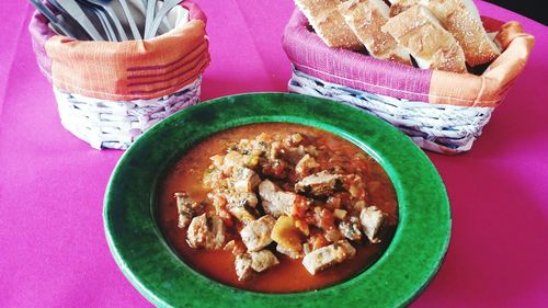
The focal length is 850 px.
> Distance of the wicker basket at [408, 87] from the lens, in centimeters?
about 73.7 centimeters
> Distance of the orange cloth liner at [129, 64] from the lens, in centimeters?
about 70.4 centimeters
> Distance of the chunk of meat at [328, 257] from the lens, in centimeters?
about 63.7 centimeters
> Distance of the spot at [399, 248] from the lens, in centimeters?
about 64.5 centimeters
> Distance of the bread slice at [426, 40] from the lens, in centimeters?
about 74.1 centimeters
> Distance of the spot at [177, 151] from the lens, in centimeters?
about 72.7 centimeters
